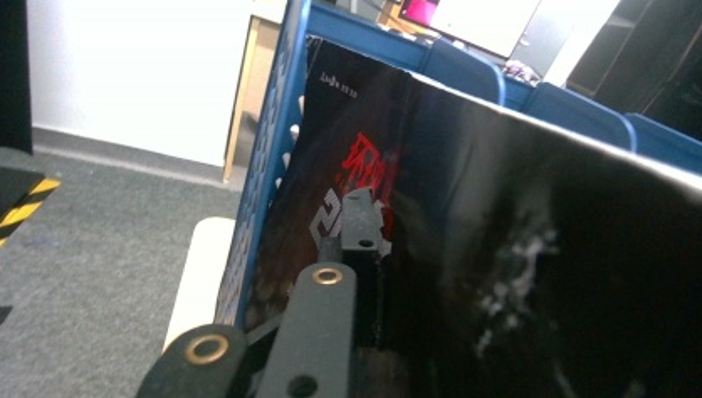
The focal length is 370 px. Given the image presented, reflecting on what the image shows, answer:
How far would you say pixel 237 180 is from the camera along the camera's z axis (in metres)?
1.637

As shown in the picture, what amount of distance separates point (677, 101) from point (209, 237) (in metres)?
1.660

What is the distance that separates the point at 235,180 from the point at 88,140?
0.570 metres

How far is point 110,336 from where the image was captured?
0.889 m

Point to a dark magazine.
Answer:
(514, 274)

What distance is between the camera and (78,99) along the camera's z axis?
1.309 m

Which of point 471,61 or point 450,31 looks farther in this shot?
point 450,31

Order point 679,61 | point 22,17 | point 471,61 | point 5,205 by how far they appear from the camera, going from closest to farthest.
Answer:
point 471,61, point 22,17, point 5,205, point 679,61

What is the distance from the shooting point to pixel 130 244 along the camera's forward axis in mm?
1137

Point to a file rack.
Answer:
(267, 180)

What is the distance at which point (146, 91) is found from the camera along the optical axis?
1334 millimetres

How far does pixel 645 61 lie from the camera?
140.3 centimetres

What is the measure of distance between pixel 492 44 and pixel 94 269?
1.927 metres

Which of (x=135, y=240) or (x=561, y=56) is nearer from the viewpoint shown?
(x=135, y=240)

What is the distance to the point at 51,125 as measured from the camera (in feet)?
4.408

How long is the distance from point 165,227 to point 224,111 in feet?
1.636

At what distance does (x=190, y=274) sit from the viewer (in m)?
0.352

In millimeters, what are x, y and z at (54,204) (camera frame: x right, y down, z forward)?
(-961, 16, 1168)

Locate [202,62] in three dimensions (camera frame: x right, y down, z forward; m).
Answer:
(-0.539, -0.493, 1.312)
